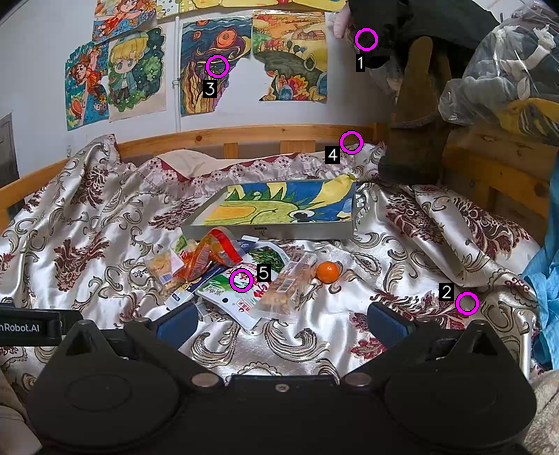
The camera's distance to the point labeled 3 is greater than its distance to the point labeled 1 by 315 millimetres.
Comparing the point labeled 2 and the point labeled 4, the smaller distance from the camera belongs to the point labeled 2.
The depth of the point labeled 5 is 352 millimetres.
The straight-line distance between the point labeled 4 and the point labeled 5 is 701 millimetres.
